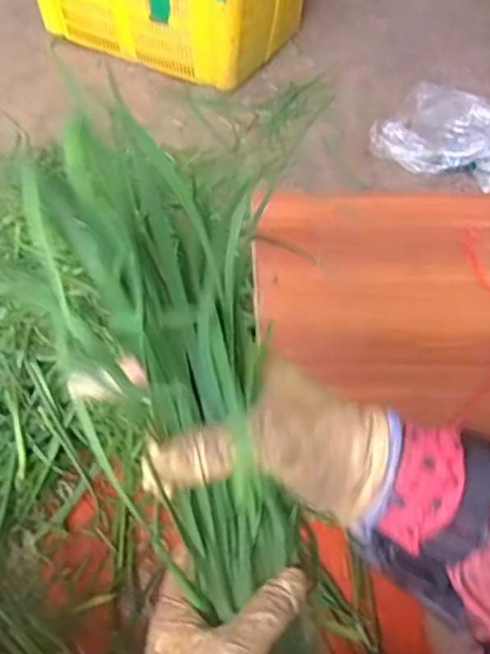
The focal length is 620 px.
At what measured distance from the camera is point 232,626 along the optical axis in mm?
356

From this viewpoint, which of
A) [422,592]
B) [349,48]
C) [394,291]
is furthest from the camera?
[349,48]

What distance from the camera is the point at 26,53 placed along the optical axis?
69.86 inches

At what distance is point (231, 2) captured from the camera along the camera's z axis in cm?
134.5

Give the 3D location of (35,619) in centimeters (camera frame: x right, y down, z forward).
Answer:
(-24.4, 33.8, 76.1)

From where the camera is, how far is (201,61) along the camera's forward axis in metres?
1.51

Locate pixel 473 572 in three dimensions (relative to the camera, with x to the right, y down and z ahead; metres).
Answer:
(0.111, 0.118, 0.317)

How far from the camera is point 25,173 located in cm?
132.5

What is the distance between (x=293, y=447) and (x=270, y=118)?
1303mm

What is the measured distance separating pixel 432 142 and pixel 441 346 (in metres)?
0.77

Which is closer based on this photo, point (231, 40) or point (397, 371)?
point (397, 371)

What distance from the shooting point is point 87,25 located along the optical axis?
1631 mm

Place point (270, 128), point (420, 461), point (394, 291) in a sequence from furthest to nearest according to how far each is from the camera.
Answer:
point (270, 128)
point (394, 291)
point (420, 461)

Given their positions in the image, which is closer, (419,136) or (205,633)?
(205,633)

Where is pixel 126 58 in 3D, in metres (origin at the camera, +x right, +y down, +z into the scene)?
(-0.326, -0.735, 1.645)

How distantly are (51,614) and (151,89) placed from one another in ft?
3.94

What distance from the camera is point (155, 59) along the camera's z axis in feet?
5.21

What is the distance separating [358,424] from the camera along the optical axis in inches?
12.20

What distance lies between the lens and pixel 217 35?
1.43m

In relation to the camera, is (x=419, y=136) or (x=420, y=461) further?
(x=419, y=136)

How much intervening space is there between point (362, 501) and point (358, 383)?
324 mm

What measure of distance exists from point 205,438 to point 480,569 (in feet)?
0.49

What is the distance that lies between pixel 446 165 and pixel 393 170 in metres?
0.11
